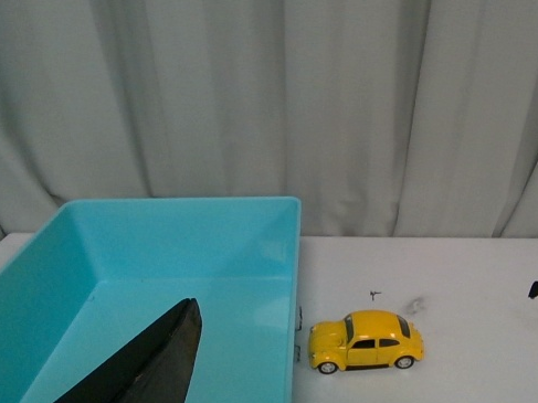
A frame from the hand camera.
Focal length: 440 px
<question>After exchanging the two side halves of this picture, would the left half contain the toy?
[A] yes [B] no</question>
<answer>A</answer>
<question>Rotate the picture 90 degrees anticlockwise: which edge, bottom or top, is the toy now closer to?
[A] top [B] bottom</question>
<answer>A</answer>
